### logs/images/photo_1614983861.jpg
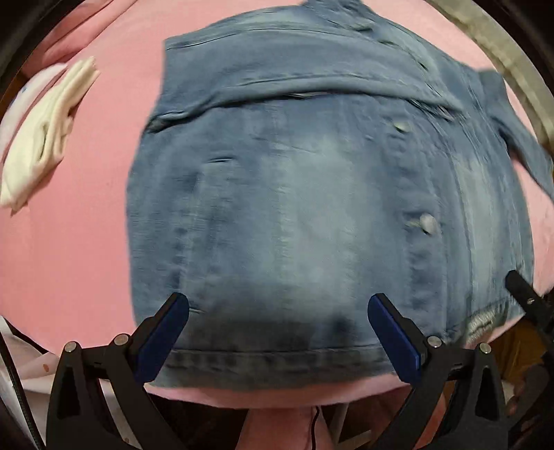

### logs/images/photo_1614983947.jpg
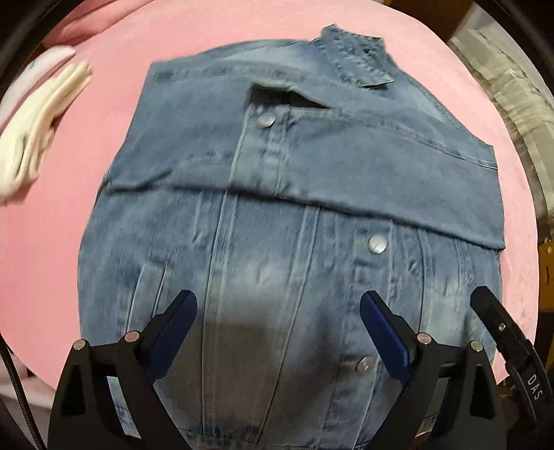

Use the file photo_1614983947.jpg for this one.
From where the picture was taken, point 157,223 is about 168mm away.
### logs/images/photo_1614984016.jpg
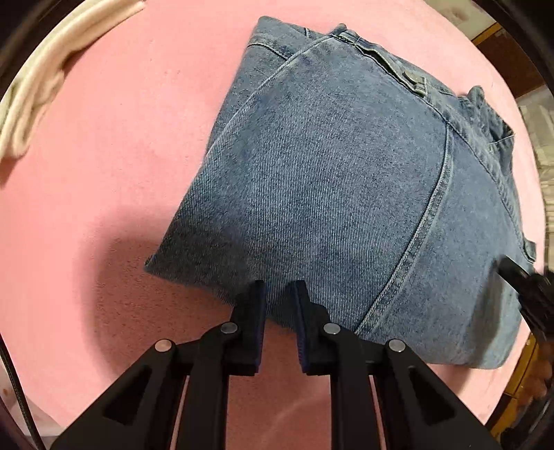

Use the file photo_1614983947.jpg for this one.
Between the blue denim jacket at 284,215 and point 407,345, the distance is 134mm.
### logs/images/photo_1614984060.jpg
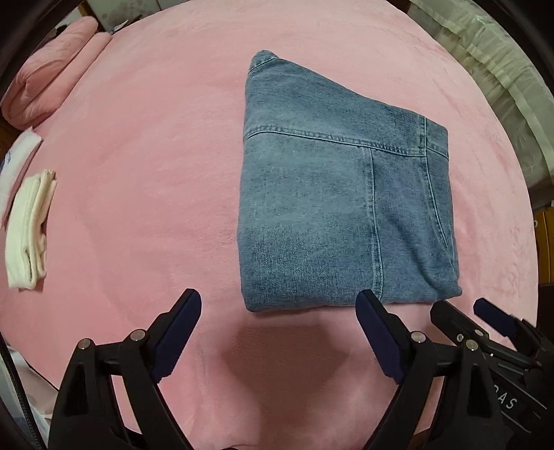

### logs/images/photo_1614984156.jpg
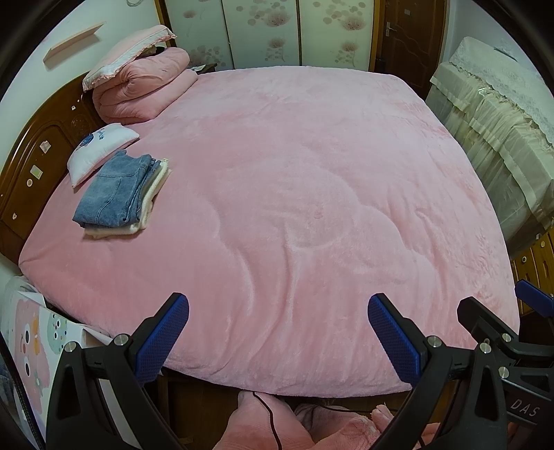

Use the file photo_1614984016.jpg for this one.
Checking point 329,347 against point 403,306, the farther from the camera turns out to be point 403,306.
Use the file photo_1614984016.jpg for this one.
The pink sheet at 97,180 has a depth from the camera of 100mm.
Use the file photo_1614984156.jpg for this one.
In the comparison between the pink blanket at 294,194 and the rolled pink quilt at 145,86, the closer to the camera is the pink blanket.
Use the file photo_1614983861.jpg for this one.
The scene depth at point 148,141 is 182mm.
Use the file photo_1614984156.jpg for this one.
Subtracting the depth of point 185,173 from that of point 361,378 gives -288mm.
